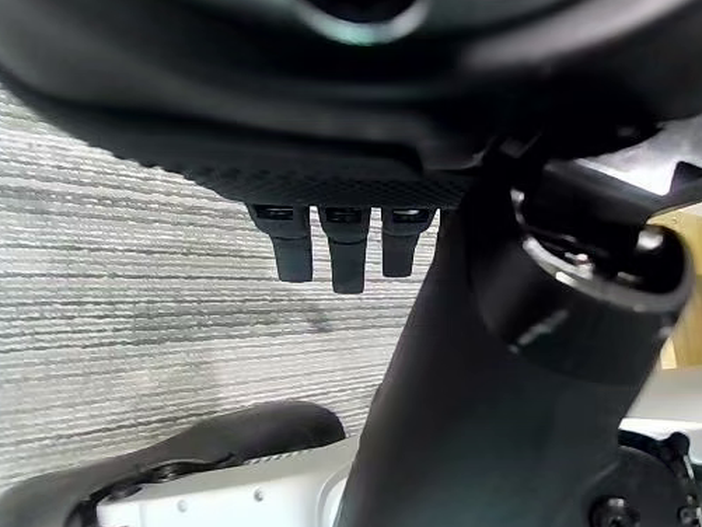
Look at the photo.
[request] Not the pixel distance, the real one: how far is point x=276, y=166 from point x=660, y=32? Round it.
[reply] Around 5 centimeters.
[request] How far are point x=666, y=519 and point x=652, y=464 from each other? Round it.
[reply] I'd say 2 centimeters.
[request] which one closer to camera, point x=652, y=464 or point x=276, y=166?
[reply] Point x=276, y=166, by the look of it.
